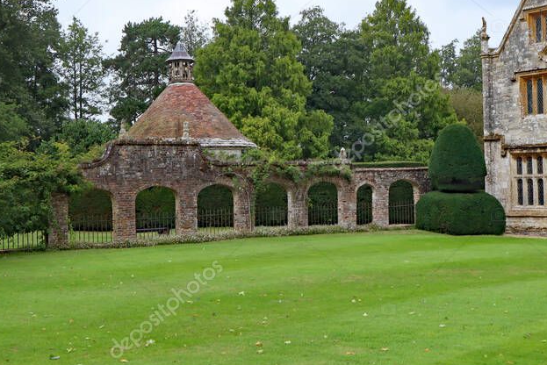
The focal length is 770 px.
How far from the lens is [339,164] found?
33.0 m

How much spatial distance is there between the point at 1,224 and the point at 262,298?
42.9 feet

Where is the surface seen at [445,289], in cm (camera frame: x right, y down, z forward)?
(338, 211, 1501)

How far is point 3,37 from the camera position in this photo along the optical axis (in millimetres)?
45582

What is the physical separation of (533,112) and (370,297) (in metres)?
18.6

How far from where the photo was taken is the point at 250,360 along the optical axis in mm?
9758

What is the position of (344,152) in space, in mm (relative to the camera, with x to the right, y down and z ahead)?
(3206, -1365, 34740)

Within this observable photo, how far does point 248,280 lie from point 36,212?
12.1 m

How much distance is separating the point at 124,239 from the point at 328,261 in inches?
407

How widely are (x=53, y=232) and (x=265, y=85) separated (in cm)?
2132

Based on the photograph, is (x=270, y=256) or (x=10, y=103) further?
(x=10, y=103)

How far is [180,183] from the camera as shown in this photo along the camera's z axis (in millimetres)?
29750

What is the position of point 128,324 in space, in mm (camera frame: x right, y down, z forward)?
(-2240, 2204, 12328)

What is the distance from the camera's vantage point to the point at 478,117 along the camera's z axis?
176 ft

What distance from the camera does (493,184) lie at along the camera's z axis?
31615 mm

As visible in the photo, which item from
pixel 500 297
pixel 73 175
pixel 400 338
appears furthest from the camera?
pixel 73 175

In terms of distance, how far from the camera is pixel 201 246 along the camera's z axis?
89.1 feet

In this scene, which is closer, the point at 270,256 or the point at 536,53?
the point at 270,256

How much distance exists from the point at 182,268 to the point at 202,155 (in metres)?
11.0

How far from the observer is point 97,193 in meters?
36.2

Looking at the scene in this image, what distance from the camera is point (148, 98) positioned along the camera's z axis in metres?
63.2

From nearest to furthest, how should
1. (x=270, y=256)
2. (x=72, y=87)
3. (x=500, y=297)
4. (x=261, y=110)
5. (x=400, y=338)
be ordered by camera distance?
(x=400, y=338)
(x=500, y=297)
(x=270, y=256)
(x=261, y=110)
(x=72, y=87)

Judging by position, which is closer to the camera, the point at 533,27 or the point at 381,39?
the point at 533,27
